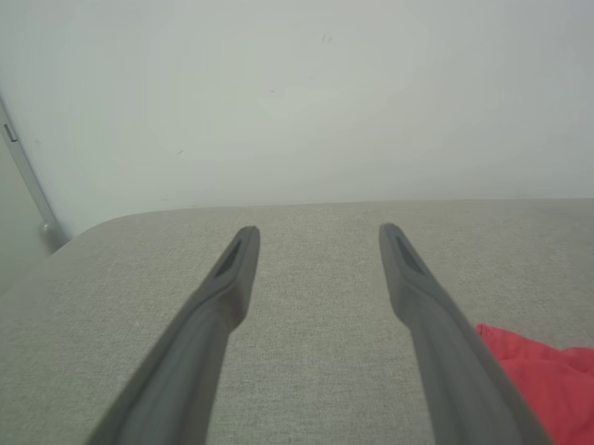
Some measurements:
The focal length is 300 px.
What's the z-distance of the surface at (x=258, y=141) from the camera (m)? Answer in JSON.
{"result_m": 0.650}

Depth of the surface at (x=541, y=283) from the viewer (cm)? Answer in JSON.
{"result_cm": 28.8}

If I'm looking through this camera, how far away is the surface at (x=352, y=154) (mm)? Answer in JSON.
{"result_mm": 645}

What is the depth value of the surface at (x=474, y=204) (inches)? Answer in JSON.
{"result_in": 18.3}

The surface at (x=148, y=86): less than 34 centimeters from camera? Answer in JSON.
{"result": false}

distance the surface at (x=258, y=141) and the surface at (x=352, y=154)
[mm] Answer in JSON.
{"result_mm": 201}

